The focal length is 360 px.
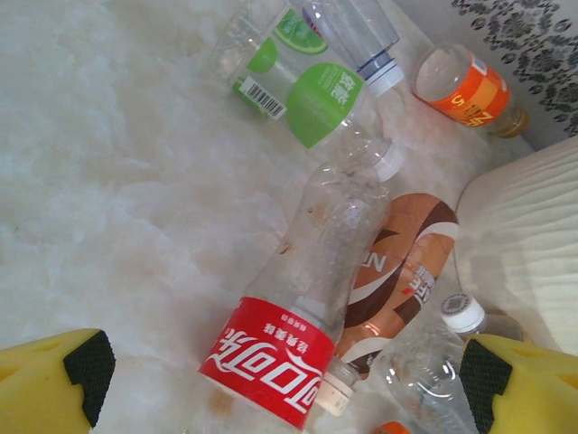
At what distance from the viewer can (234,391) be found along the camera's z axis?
0.165m

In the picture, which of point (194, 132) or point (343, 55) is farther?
point (343, 55)

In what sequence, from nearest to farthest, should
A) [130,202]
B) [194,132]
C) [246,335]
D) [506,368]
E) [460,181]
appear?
[506,368]
[246,335]
[130,202]
[194,132]
[460,181]

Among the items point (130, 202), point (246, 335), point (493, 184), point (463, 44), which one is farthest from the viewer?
point (463, 44)

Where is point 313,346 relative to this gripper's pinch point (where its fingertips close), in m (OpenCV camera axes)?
(0.015, 0.030, 0.087)

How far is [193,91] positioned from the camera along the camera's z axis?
0.248m

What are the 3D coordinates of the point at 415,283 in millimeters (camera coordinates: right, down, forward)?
(88, 42, 235)

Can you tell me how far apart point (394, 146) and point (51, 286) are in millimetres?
244

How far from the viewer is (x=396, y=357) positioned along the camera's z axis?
0.283 meters

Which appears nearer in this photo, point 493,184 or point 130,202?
point 130,202

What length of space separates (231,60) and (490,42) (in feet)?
1.141

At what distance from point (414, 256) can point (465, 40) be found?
1.085ft

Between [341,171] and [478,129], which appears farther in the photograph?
[478,129]

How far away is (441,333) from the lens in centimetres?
27.4

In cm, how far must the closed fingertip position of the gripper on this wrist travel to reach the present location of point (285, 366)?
8.5

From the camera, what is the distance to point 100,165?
0.207 m

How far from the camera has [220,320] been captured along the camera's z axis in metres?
0.222

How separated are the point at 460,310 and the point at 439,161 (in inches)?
6.59

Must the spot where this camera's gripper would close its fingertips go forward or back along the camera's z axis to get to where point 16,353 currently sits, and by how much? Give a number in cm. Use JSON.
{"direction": "back", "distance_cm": 1.9}

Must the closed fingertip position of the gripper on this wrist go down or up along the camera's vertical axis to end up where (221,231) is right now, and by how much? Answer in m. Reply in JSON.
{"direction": "up", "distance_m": 0.027}

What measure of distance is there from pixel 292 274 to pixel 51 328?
0.416 ft

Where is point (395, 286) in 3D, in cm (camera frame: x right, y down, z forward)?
(7.3, 4.3, 23.2)

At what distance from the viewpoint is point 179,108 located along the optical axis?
240mm

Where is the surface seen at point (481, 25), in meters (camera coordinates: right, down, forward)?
(0.229, -0.224, 0.405)

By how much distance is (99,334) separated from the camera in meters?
0.088

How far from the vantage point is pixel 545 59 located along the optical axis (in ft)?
1.349

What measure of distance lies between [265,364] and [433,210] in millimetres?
164
